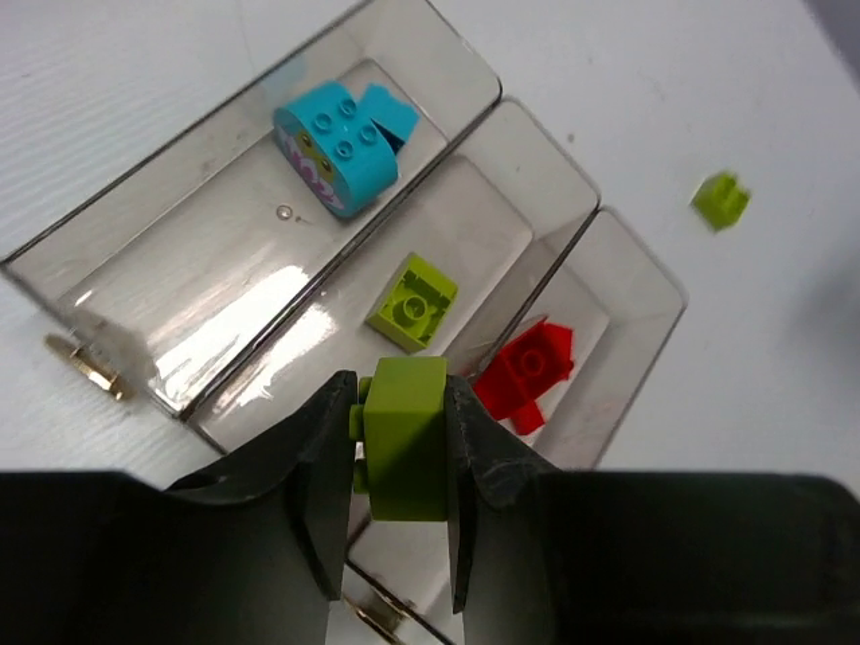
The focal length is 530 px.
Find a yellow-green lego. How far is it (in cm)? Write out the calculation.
Pixel: (419, 294)
Opposite edges: (391, 341), (436, 269)
Size in the image = √((436 − 391)² + (341 − 269)²) = 85 px
Physical size ≈ 4.5 cm
Depth = focal length × physical size / size in the image = 530 × 4.5 / 85 = 28.1 cm
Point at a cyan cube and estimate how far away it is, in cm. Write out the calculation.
Pixel: (341, 141)
Opposite edges: (313, 90), (392, 185)
Size in the image = √((392 − 313)² + (185 − 90)²) = 124 px
Physical size ≈ 5.9 cm
Depth = focal length × physical size / size in the image = 530 × 5.9 / 124 = 25.2 cm
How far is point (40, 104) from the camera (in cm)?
24.5
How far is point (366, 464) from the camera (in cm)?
13.1
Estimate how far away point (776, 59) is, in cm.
49.6
